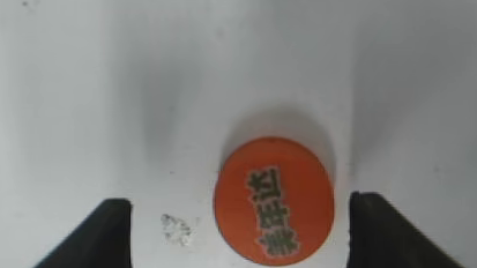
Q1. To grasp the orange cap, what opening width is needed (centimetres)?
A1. 2.7

